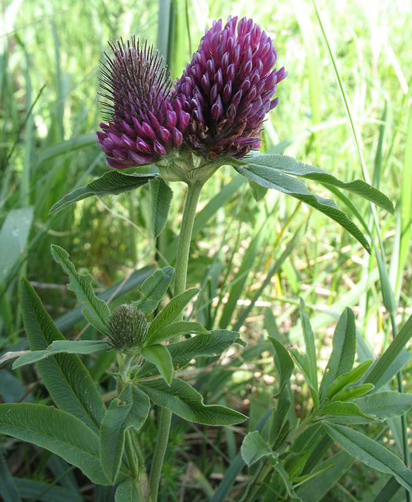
How far away from the viewer does the narrow green leaflet seen at 60,365 sit? [millimeters] A rough figure will do. Number only. -> 252
From where this photo was taken, how far away is the green flower bud seen at 127,328? [millimeters] A rough figure will do. Number only. -> 218
Could you estimate how far the magenta flower head seen at 228,88 is from the camera? [millimeters] A rough figure will do. Number only. -> 227
Quick one: depth of the plant stem seen at 176,291? [millimeters] A rough figure will do. Number only. -> 241
Looking at this photo, what's the depth of the spot at pixel 246,138? [millimeters] A rough figure will do. Number only. -> 232
How much distance separates the camera from the spot at pixel 201,121? [millimeters] A rough figure will do. Number only. -> 226
Find the distance between the spot at pixel 233,47 and the camera. [millimeters] A rough figure will do. Number only. -> 230
what's the real distance the magenta flower head seen at 228,88 to the plant stem seen at 176,291
[millimeters] A rough figure will do. Number only. -> 74
